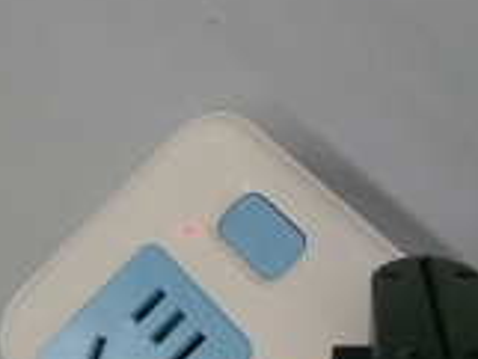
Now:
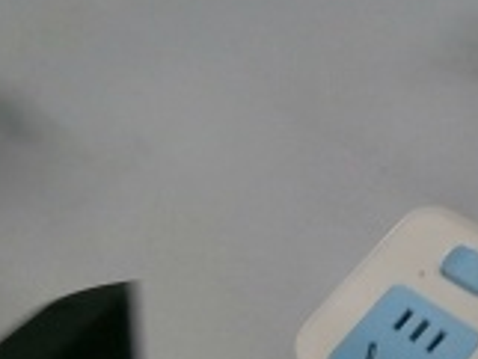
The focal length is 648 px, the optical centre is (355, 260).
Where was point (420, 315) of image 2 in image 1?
[172, 303]
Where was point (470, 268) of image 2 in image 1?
[257, 233]
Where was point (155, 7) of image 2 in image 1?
out of view
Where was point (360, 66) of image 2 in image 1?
out of view
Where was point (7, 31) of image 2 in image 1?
out of view
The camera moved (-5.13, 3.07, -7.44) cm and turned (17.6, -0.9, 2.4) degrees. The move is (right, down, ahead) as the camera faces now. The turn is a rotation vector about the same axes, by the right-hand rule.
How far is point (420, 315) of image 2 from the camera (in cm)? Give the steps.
Same point in image 1: (172, 303)
Lens distortion: small
With the camera's turn undone = (172, 303) rotated by (-17.6, 0.9, -2.4) degrees = (177, 521)
Parallax in x = 177 - 420 = -243 px
Pixels from centre = 177 - 355 = -178 px
Depth = (focal length * move right - pixels from centre * move ahead) / parallax = (648 * (-5.13) - (-178) * (-7.44)) / (-243) = (-3324.24 - 1324.32) / (-243) = -4648.56 / (-243) = 19.1 cm
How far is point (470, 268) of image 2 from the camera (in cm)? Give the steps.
Same point in image 1: (257, 233)
Lens distortion: small
With the camera's turn undone = (257, 233) rotated by (-17.6, 0.9, -2.4) degrees = (267, 440)
Parallax in x = 267 - 470 = -203 px
Pixels from centre = 267 - 355 = -88 px
Depth = (focal length * move right - pixels from centre * move ahead) / parallax = (648 * (-5.13) - (-88) * (-7.44)) / (-203) = (-3324.24 - 654.72) / (-203) = -3978.96 / (-203) = 19.6 cm
